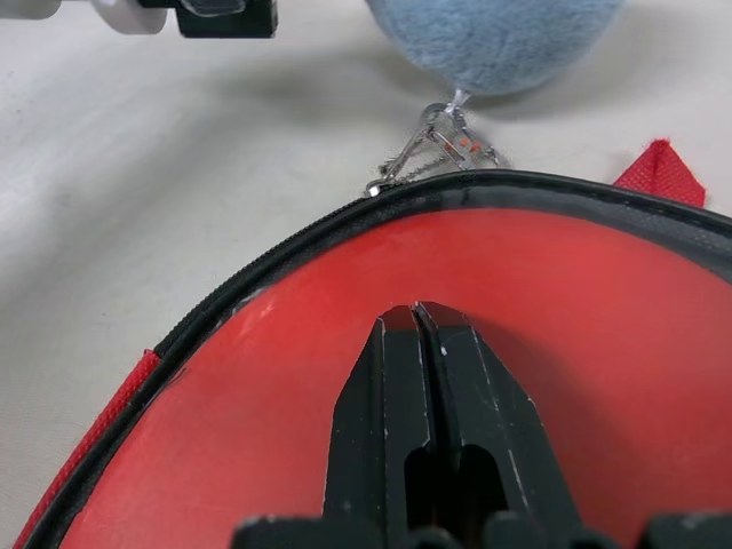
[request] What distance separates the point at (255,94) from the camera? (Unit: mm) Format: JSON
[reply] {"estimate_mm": 189}
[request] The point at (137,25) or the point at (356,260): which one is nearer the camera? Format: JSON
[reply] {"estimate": "point at (356,260)"}
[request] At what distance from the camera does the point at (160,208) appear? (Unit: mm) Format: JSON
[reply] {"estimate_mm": 165}
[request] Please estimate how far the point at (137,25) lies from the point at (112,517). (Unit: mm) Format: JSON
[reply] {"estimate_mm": 146}
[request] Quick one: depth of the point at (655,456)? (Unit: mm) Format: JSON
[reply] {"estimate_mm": 83}
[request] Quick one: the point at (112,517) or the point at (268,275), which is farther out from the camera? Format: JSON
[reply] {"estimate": "point at (268,275)"}
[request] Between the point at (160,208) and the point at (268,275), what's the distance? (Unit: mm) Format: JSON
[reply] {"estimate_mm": 71}
